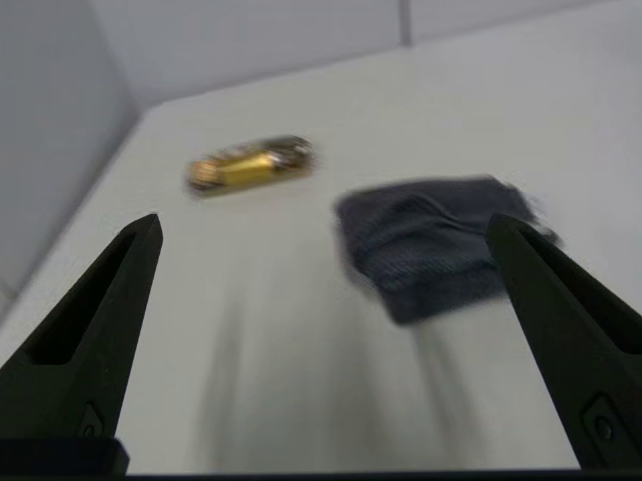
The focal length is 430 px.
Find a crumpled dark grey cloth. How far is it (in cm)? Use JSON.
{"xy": [431, 243], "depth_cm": 22.8}
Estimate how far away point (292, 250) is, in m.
0.31
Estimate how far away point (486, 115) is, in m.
0.39
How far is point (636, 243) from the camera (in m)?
0.24
